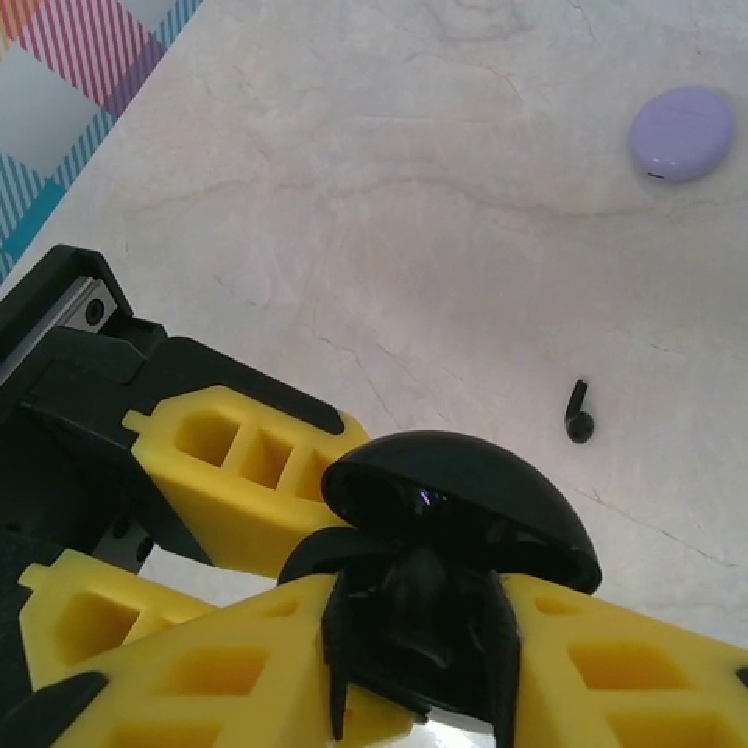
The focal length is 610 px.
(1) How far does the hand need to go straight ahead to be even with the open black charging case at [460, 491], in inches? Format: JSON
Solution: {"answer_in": 0.3}
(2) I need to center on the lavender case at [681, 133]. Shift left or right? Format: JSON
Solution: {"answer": "right"}
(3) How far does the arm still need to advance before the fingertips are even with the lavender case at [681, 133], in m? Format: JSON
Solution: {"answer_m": 0.261}
